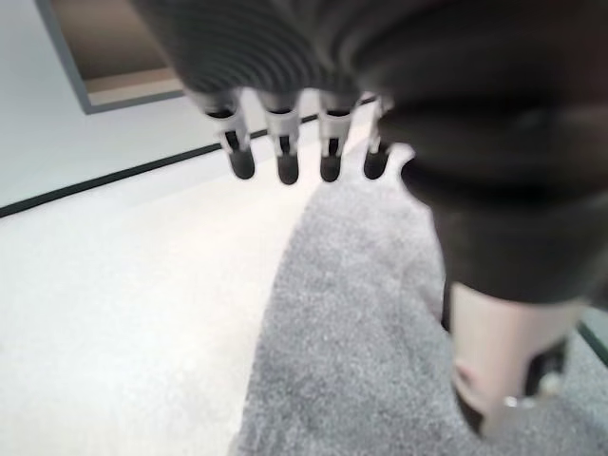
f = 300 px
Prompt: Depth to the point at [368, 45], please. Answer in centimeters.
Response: I'd estimate 5 centimeters.

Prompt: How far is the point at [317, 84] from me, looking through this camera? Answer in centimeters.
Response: I'd estimate 9 centimeters.

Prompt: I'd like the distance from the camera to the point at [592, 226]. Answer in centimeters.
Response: The depth is 4 centimeters.

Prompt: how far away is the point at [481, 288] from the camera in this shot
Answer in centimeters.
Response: Somewhere near 5 centimeters.

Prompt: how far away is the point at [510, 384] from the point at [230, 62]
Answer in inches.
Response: ~4 inches

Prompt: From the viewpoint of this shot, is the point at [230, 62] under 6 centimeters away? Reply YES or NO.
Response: NO

